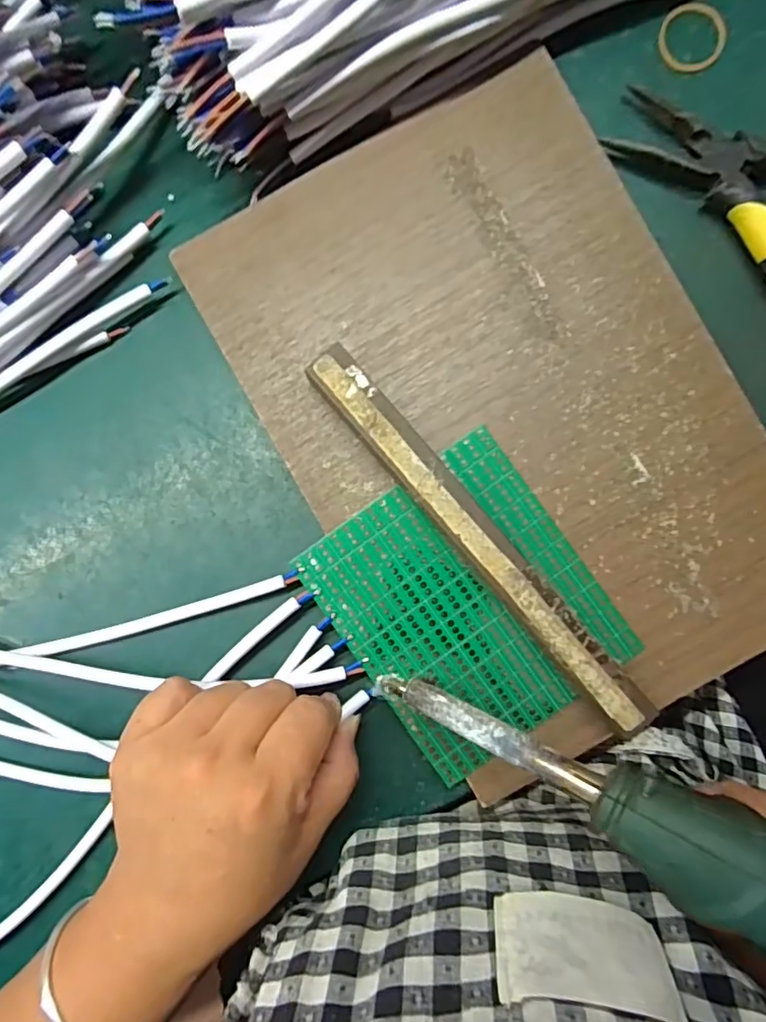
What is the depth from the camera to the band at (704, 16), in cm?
27.8
